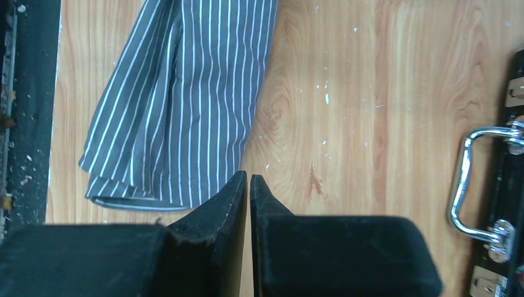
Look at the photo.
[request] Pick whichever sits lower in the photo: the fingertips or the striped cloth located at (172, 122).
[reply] In the photo, the fingertips appear lower than the striped cloth located at (172, 122).
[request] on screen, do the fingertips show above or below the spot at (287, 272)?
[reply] The fingertips appear above the spot at (287, 272) in the photo.
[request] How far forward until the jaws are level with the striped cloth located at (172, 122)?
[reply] Projected onto the approach axis, the distance from the fingertips to the striped cloth located at (172, 122) comes to 4.3cm.
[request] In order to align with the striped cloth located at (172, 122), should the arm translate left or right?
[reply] Relative to the end effector, the striped cloth located at (172, 122) falls on the left.
